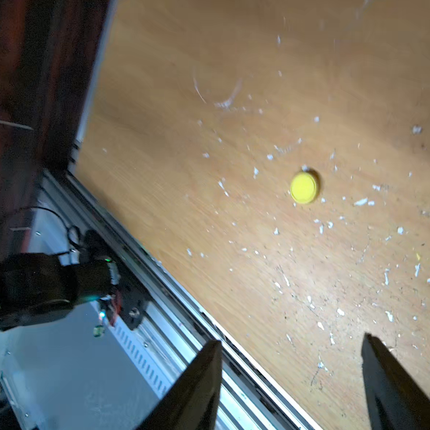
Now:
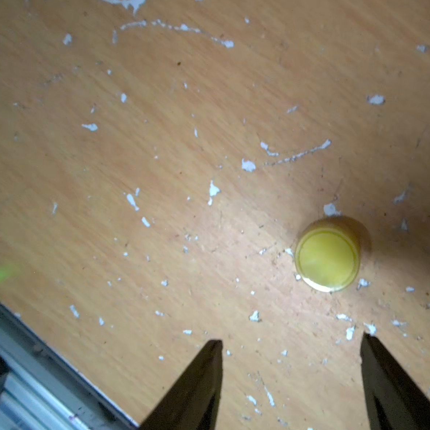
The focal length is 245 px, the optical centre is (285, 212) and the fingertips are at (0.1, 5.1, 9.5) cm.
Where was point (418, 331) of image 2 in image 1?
[351, 219]
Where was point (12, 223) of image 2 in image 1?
[166, 209]
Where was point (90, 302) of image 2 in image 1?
[197, 244]
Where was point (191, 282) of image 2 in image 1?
[246, 220]
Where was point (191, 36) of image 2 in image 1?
[246, 111]
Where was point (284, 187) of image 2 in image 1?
[284, 162]
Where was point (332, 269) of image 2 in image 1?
[305, 191]
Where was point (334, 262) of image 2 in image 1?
[306, 188]
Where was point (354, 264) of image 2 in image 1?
[314, 187]
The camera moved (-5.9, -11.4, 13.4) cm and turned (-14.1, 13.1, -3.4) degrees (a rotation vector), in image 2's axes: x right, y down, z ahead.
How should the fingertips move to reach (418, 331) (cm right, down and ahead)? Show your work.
Match in image 1: (351, 219)
Lens distortion: small
With the camera's turn undone = (351, 219) rotated by (14.1, -13.1, 3.4) degrees = (295, 161)
Disparity in y = 161 - 331 = -170 px
Pixels from centre = 161 - 212 = -51 px
Depth = (focal length × move down - pixels from centre × move ahead) / disparity = (245 × (-11.4) - (-51) × 13.4) / (-170) = (-2793 - (-683.4)) / (-170) = -2109.6 / (-170) = 12.4 cm
Right of the camera ≈ 6.7 cm
Down from the camera ≈ 5.7 cm
Offset = (right, down, depth) - fingertips = (6.7, 5.7, 12.4) - (0.1, 5.1, 9.5) = (6.6, 0.6, 2.9) cm
Would the fingertips close on that exact spot? no
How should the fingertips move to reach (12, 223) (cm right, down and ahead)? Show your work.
Match in image 1: (166, 209)
Lens distortion: small
With the camera's turn undone = (166, 209) rotated by (14.1, -13.1, 3.4) degrees = (82, 131)
Disparity in y = 131 - 223 = -92 px
Pixels from centre = 131 - 212 = -81 px
Depth = (focal length × move down - pixels from centre × move ahead) / disparity = (245 × (-11.4) - (-81) × 13.4) / (-92) = (-2793 - (-1085.4)) / (-92) = -1707.6 / (-92) = 18.6 cm
Right of the camera ≈ -20.9 cm
Down from the camera ≈ 0.8 cm
Offset = (right, down, depth) - fingertips = (-20.9, 0.8, 18.6) - (0.1, 5.1, 9.5) = (-21.0, -4.3, 9.1) cm
Would the fingertips close on that exact spot? no
